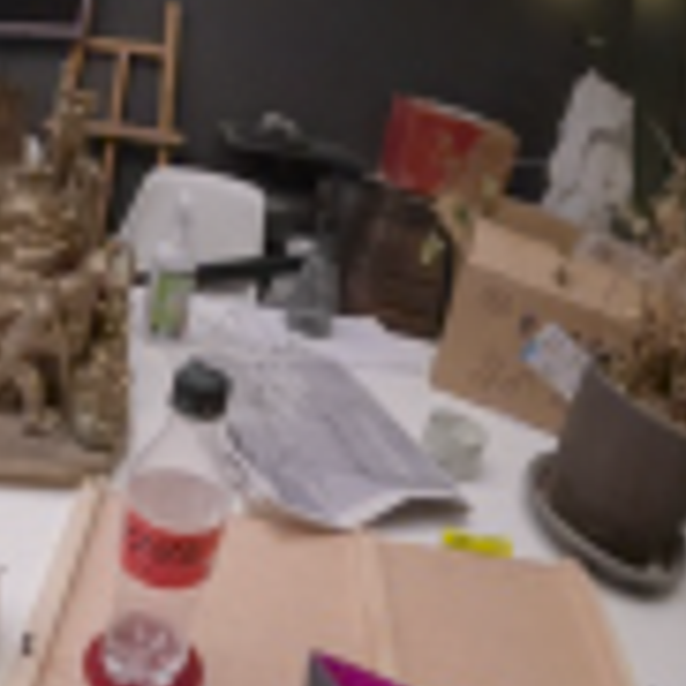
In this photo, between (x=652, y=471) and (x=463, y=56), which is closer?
(x=652, y=471)

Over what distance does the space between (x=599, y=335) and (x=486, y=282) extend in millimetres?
197

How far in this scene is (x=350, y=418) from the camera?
847mm

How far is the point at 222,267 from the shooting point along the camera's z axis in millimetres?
1882

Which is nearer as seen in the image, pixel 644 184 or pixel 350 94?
pixel 350 94

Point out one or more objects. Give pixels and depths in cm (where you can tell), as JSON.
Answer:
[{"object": "clear plastic bottle", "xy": [169, 523]}, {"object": "wooden model", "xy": [33, 320], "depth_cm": 57.6}, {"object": "dark bowl", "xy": [637, 478], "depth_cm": 67.4}]

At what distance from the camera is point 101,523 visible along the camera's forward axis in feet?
1.817

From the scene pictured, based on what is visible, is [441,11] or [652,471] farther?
[441,11]

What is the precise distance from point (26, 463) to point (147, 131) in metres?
1.985

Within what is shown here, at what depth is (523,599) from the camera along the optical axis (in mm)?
630

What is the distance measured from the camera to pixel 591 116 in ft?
7.347

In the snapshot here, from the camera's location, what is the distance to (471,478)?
0.829 m

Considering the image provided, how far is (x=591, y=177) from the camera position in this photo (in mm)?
2311

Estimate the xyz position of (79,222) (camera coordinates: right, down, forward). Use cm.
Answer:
(-30.1, -14.8, 72.1)

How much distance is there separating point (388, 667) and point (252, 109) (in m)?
2.291

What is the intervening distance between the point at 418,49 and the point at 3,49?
5.278ft

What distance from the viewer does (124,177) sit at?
240.0cm

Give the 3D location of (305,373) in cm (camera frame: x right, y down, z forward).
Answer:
(-5.3, 4.2, 93.8)
